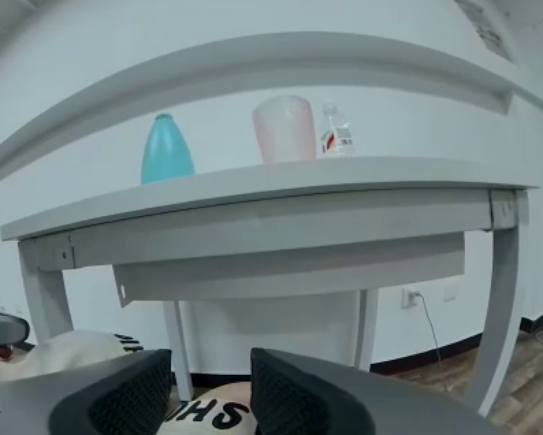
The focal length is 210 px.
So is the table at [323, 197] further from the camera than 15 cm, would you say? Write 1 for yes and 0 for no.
1
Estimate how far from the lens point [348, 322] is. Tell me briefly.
I'd estimate 80.4 cm.
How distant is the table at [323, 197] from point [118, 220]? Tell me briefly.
It comes to 21.5 cm.
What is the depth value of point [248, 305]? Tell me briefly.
Depth: 78.0 cm.
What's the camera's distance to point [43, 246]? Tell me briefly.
Depth: 16.5 cm.
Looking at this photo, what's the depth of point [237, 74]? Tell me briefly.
About 87.5 cm.
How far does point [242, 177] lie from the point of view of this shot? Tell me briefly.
Point [242, 177] sits about 17.5 cm away.
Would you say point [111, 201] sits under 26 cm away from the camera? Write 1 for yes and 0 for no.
1
